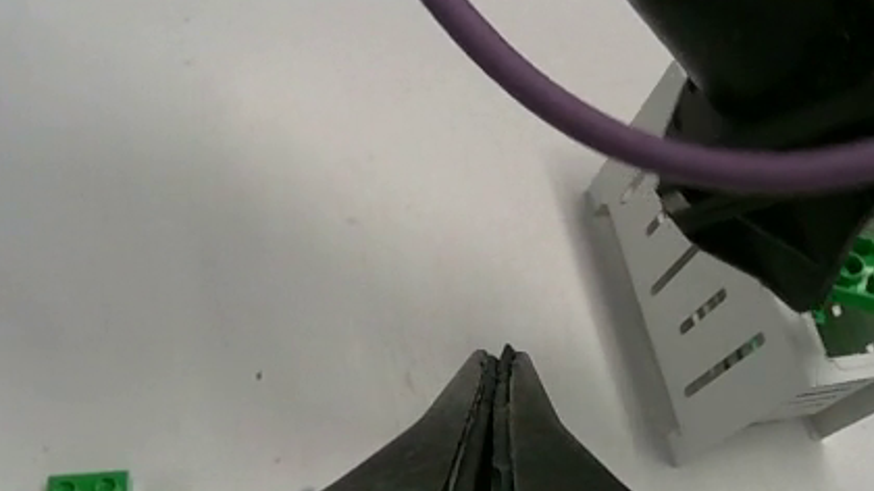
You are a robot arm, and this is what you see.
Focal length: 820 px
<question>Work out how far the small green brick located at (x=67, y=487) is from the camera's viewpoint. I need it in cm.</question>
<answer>34.8 cm</answer>
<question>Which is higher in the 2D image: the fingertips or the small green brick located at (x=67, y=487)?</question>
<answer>The fingertips</answer>
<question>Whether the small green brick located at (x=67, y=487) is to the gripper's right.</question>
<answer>No</answer>
